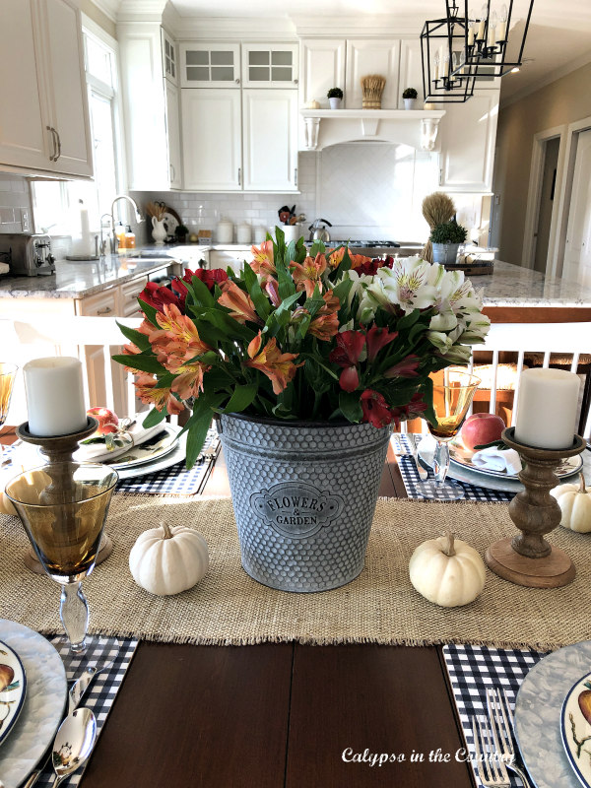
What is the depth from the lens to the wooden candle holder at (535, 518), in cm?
78.2
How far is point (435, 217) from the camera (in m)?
3.25
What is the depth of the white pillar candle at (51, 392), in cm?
74.0
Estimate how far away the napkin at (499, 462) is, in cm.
106.9
